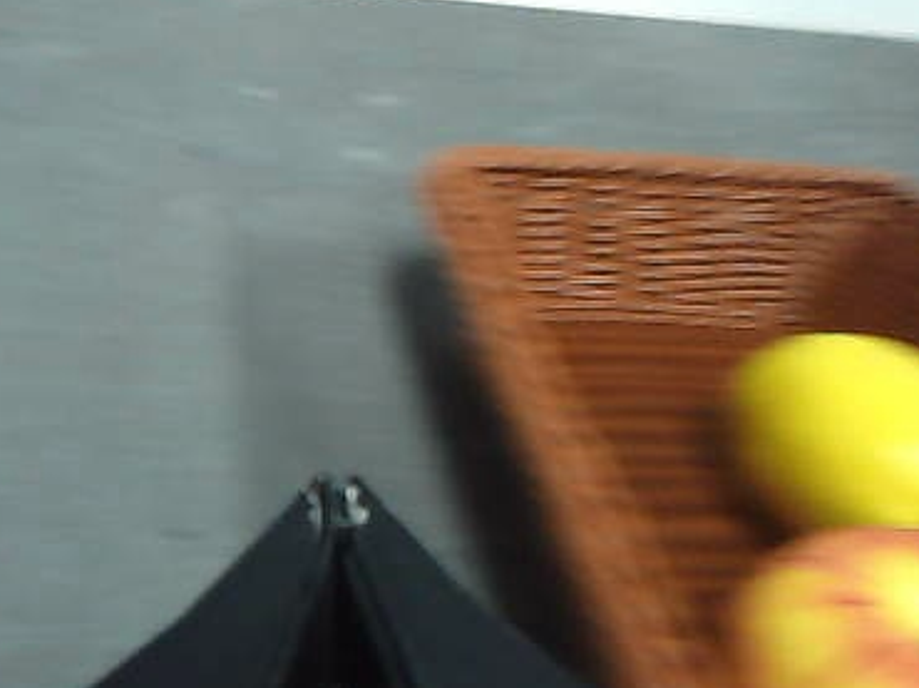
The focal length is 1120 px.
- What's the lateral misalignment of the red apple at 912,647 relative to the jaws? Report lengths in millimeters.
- Right 99 mm
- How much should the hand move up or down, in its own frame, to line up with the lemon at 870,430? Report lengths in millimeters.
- Down 63 mm
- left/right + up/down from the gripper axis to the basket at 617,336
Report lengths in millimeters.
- Right 100 mm, down 86 mm
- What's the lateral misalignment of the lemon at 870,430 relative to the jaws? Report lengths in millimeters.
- Right 136 mm
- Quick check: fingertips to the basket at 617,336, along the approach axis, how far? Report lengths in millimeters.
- 256 mm
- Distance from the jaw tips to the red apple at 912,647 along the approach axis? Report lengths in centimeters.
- 4.6 cm
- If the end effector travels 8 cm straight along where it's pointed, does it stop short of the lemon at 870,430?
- Yes
